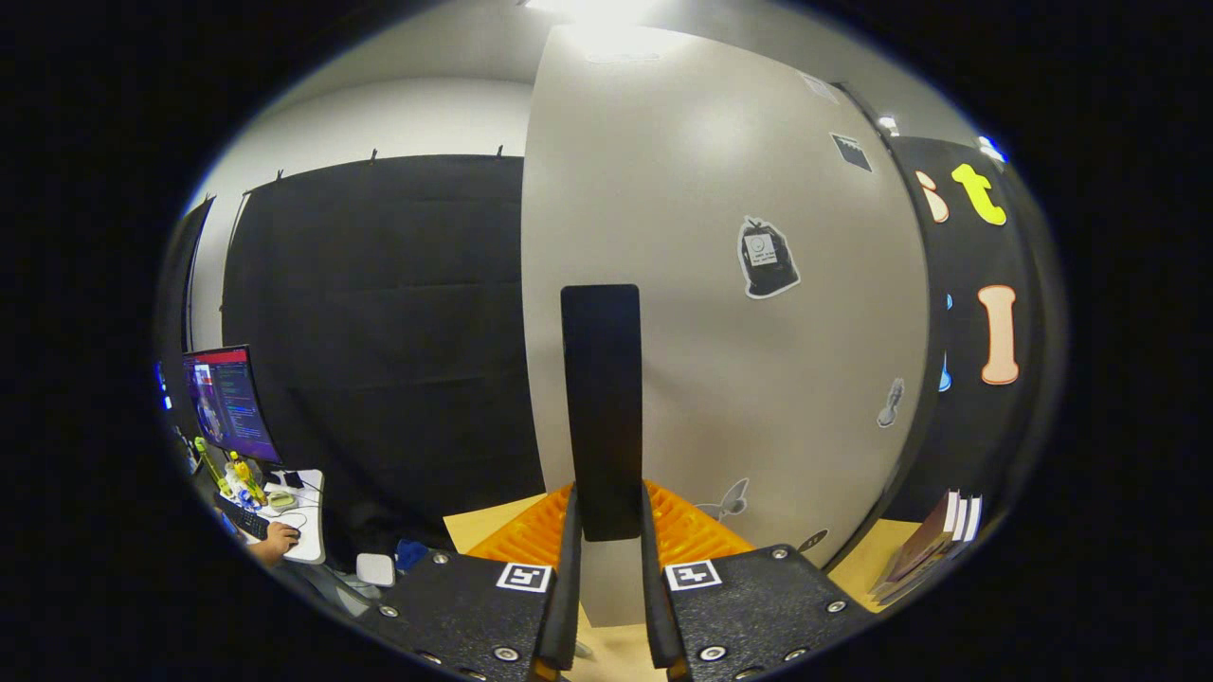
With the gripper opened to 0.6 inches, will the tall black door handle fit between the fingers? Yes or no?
no

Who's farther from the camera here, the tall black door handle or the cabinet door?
The cabinet door is the farther one.

